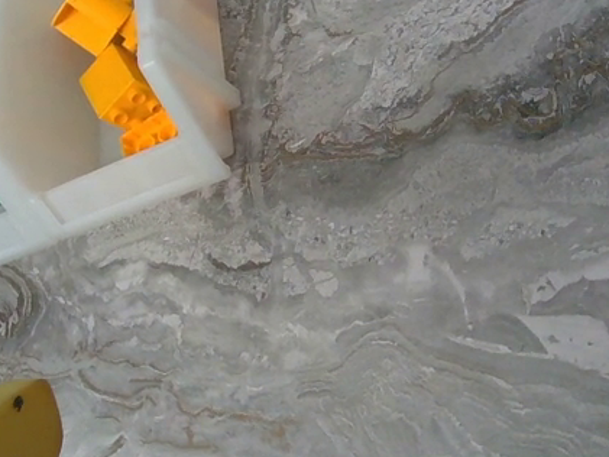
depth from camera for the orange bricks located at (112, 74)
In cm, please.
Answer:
The camera is 32.8 centimeters from the orange bricks located at (112, 74).
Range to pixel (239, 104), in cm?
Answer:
It's roughly 31.9 centimeters from the lens.
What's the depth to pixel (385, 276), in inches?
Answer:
It's 10.2 inches away.
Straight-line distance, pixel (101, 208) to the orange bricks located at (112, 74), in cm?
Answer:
Approximately 8.2 centimeters.
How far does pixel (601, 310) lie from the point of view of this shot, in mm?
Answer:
It's 213 millimeters away.
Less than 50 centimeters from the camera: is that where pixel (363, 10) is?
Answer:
yes
